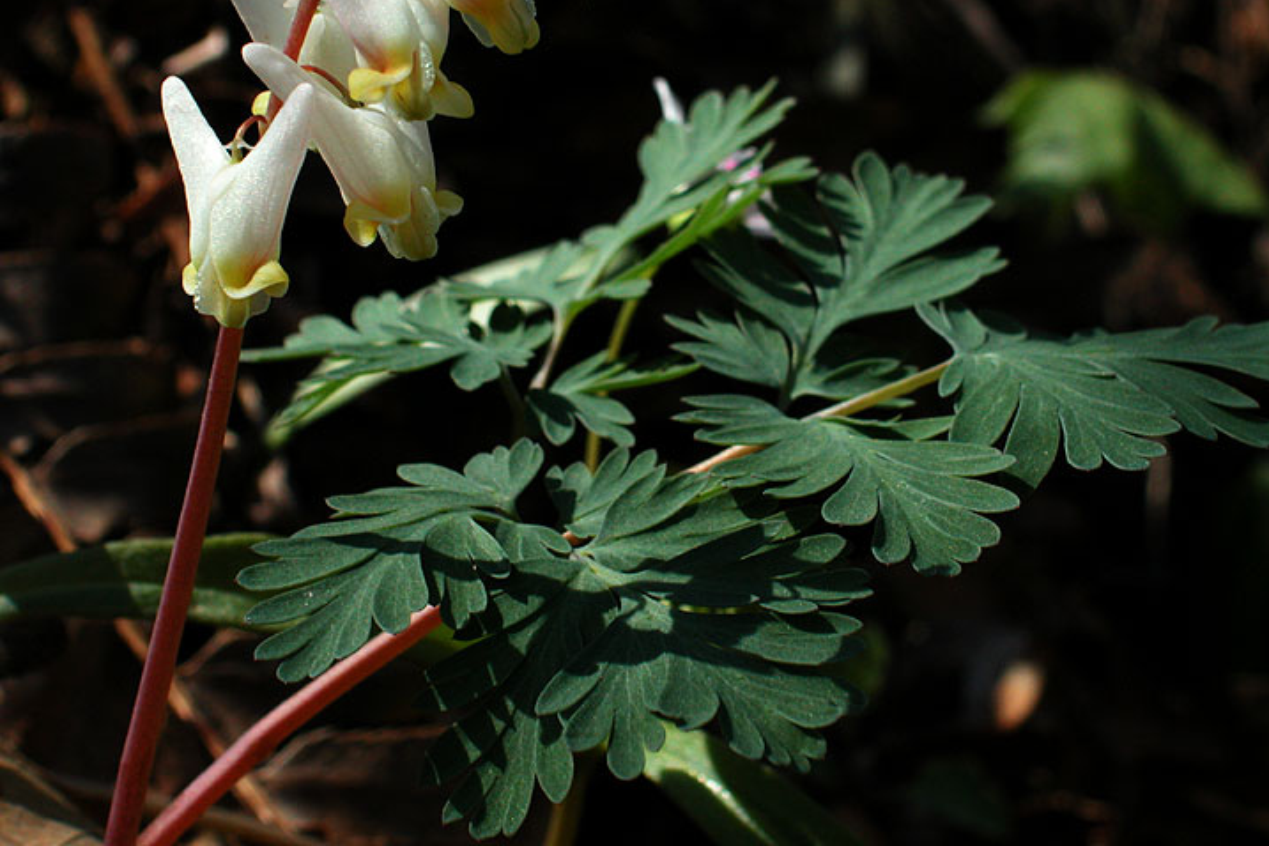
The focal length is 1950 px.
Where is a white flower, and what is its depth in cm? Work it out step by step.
Position in the image: (236, 204)
Edge pixels: (181, 80), (236, 324)
Size in pixels = sqrt((236 - 181)^2 + (324 - 80)^2) = 250 px
Physical size: about 1.8 cm
Distance from the camera = focal length * physical size / size in pixels = 1950 * 1.8 / 250 = 14.0 cm
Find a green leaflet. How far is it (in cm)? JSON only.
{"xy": [1117, 386], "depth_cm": 15.3}
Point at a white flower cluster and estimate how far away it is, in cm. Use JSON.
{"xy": [347, 84], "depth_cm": 14.3}
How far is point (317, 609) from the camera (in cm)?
13.8
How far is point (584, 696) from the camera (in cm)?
13.4
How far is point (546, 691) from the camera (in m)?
0.133
